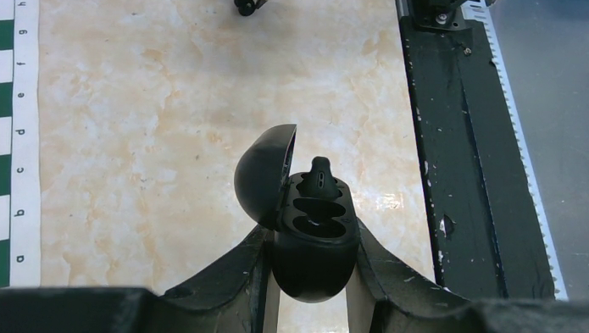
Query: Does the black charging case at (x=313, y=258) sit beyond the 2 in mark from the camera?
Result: Yes.
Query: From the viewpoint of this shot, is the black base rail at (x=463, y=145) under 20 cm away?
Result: No.
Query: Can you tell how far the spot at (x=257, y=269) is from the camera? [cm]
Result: Relative to the camera, the spot at (x=257, y=269) sits at a depth of 9.2 cm.
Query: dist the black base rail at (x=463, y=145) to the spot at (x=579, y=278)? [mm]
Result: A string stretched from the black base rail at (x=463, y=145) to the spot at (x=579, y=278) would measure 172 mm.
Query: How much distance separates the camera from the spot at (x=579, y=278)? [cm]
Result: The depth of the spot at (x=579, y=278) is 34.1 cm.
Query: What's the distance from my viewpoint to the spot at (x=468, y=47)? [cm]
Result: The z-distance from the camera to the spot at (x=468, y=47) is 45.0 cm.
